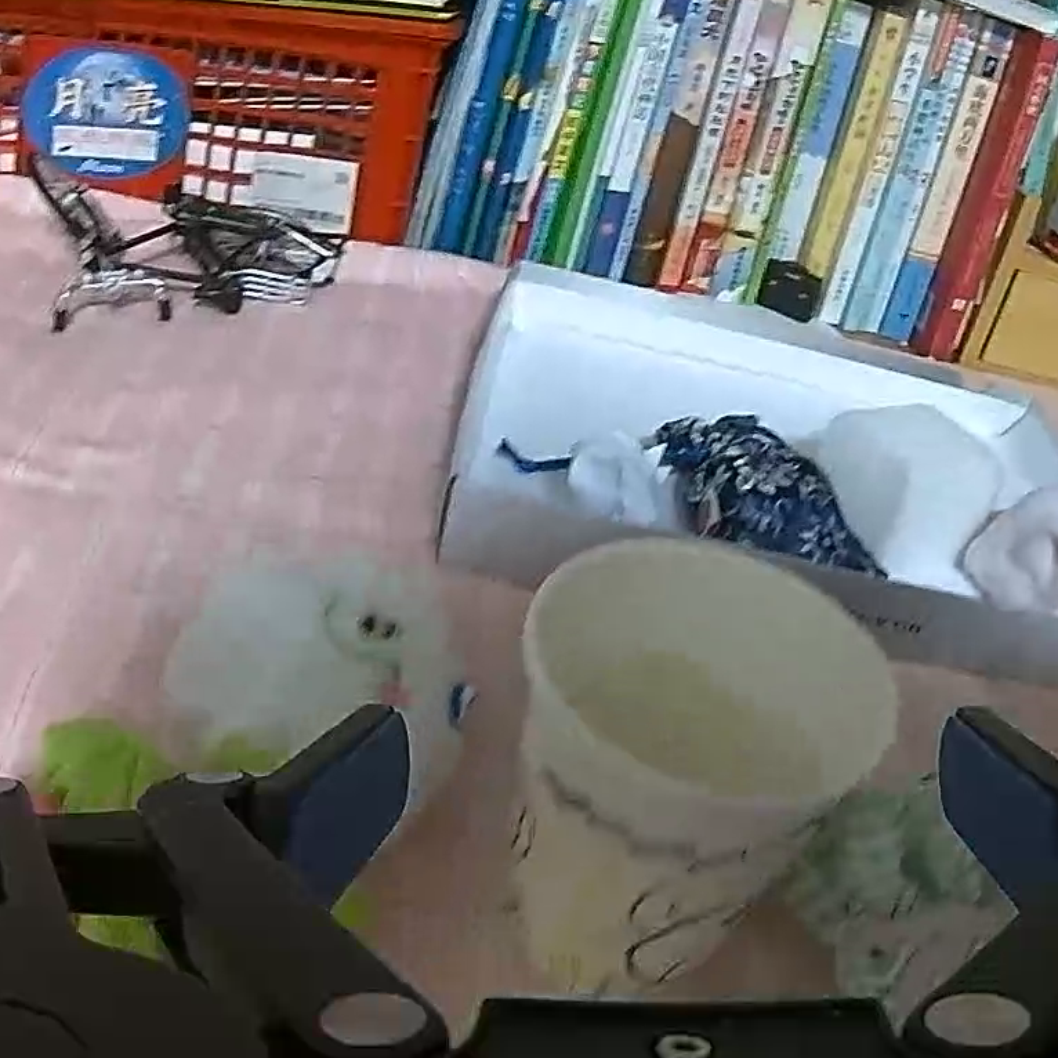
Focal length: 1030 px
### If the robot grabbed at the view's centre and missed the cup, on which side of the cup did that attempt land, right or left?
Left.

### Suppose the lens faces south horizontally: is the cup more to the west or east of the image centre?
West.

